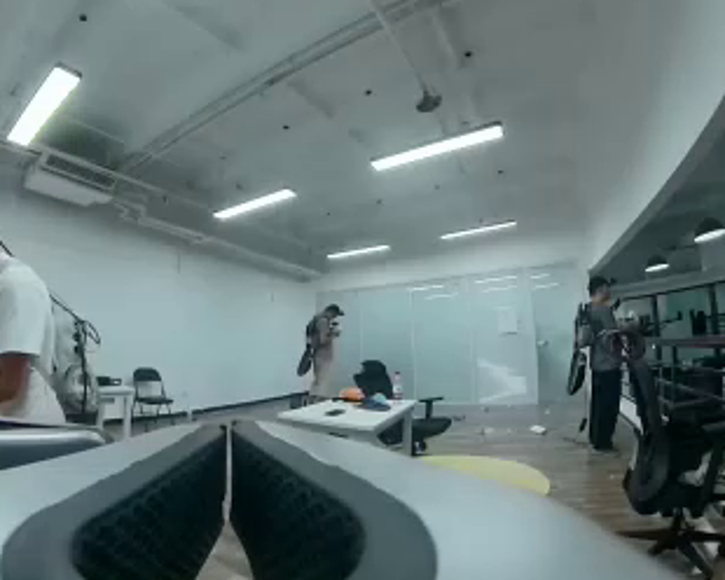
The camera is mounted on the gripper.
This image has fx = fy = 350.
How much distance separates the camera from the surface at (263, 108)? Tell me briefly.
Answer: 3.44 meters from the camera.
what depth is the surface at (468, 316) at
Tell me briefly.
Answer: About 7.09 meters from the camera.
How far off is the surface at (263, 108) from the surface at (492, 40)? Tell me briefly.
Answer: About 2.40 meters.
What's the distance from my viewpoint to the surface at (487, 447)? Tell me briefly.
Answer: About 4.06 meters from the camera.
